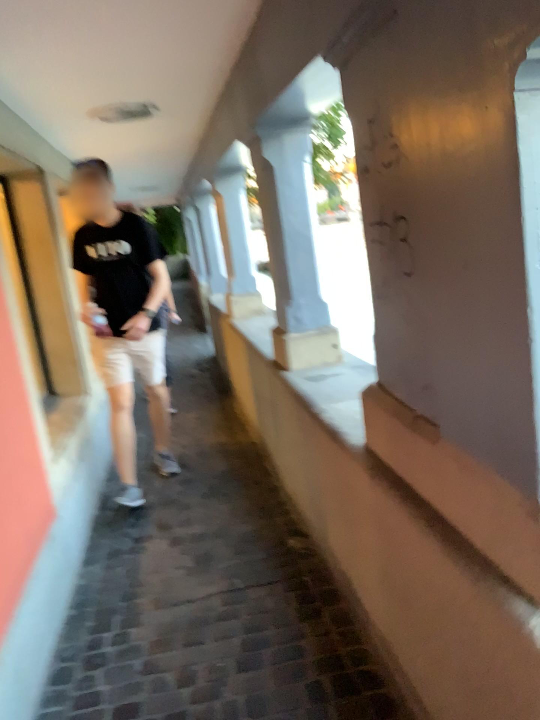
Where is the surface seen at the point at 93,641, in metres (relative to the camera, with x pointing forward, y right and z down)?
(2.15, -0.63, 1.03)

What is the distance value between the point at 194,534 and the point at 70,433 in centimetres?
88

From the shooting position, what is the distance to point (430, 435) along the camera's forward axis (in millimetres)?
1359

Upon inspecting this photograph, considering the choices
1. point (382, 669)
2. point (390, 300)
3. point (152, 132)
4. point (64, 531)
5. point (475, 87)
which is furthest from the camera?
point (152, 132)

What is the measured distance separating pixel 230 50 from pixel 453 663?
7.80 feet

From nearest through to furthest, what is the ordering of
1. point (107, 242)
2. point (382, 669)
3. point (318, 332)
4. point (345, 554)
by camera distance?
point (382, 669) < point (345, 554) < point (318, 332) < point (107, 242)

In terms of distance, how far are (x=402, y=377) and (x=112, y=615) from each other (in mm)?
1519

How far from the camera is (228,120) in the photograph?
3051 mm

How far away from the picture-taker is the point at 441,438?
4.37ft

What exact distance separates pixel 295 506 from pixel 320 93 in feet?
5.86

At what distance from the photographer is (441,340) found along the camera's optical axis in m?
1.23

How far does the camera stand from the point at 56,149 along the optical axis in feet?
12.0

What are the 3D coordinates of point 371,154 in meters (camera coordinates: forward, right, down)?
(1.45, 0.25, -0.47)

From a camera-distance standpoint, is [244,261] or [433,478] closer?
[433,478]

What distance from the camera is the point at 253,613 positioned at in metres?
2.19

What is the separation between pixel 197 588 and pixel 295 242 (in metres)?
1.56

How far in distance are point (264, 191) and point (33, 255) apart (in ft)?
5.48

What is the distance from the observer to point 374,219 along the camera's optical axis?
1518mm

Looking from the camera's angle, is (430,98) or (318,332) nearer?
(430,98)

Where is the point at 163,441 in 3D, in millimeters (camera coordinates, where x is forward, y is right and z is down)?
(3844, -673, 570)

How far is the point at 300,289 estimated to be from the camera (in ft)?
9.37

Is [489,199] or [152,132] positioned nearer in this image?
[489,199]

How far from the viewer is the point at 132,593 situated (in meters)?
2.41
